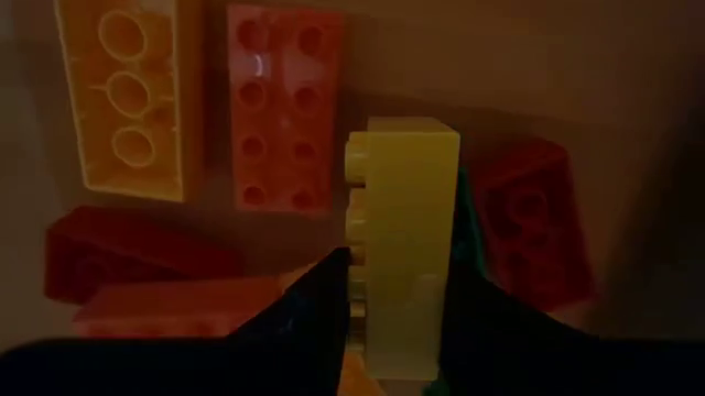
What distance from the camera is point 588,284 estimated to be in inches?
5.32

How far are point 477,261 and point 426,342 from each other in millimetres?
49

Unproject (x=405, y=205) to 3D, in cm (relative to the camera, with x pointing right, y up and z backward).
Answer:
(1.1, -0.1, -8.1)

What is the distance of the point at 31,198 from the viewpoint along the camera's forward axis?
5.65 inches

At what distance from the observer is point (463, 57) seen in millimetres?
122

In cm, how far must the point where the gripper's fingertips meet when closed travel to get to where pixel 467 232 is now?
3.3

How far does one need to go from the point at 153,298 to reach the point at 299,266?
0.057 m

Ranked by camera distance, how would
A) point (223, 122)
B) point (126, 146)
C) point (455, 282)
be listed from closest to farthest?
point (455, 282) < point (126, 146) < point (223, 122)

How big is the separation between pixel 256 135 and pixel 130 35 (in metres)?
0.043

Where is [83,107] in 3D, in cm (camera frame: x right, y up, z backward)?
(-8.0, 2.7, -10.4)

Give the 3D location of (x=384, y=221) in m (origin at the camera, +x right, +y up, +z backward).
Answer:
(0.007, -0.005, -0.082)

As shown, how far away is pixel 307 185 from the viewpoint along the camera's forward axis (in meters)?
0.118

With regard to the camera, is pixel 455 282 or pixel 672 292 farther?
pixel 672 292

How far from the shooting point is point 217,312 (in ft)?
0.384

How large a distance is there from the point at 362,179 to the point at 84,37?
0.087m

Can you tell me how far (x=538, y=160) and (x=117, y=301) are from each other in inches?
5.85

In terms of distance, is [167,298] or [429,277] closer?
[429,277]

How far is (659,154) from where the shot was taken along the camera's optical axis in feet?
0.446

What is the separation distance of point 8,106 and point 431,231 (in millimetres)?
155

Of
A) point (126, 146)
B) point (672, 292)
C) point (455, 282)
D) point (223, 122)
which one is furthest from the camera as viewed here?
point (672, 292)

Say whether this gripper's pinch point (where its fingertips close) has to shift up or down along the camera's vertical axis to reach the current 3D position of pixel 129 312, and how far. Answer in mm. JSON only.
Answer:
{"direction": "down", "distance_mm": 19}

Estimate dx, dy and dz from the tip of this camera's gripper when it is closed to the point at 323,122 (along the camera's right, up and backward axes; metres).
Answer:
(-0.020, 0.042, -0.001)

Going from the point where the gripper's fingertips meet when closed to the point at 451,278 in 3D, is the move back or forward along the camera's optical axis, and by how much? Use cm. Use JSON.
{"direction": "back", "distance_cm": 2.5}

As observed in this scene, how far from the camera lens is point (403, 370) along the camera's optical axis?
3.60 inches

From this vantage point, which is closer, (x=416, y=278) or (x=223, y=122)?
(x=416, y=278)

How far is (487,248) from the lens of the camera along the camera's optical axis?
0.128 m

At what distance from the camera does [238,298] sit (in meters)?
0.122
